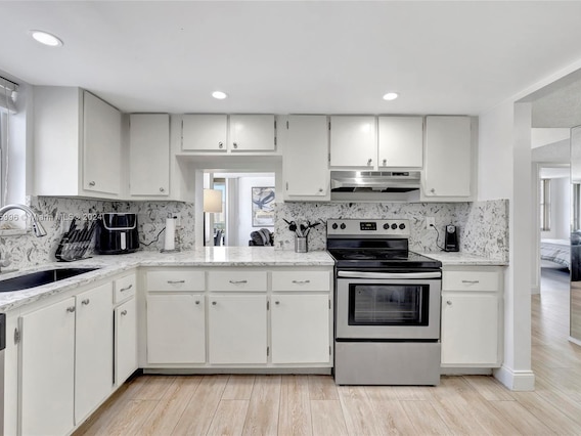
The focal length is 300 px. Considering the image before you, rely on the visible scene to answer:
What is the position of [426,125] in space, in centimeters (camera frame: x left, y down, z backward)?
(-121, -82, -259)

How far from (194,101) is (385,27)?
61.0 inches

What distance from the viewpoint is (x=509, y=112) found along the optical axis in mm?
2212

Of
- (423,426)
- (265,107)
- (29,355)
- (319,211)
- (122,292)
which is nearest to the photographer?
(29,355)

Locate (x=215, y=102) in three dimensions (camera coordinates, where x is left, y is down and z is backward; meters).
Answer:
(0.60, -0.92, -2.39)

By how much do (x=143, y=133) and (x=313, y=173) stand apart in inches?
60.4

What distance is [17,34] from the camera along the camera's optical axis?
60.7 inches

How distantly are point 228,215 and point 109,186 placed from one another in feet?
13.3

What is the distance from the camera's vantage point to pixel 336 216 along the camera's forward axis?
291 centimetres

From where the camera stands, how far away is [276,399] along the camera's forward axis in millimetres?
2058

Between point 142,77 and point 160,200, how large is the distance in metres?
1.09

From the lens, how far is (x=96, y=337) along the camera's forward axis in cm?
184

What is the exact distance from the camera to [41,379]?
4.73 feet

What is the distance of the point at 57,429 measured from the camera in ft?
5.01

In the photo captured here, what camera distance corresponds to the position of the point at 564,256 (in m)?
5.80

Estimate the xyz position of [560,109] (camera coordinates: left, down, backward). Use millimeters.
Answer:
(-2417, -976, -2581)

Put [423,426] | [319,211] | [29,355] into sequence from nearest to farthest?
[29,355] < [423,426] < [319,211]

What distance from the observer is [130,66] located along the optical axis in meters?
1.84

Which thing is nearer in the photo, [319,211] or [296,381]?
[296,381]

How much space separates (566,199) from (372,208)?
786 cm

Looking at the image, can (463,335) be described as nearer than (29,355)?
No

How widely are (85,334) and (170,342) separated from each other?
683 mm
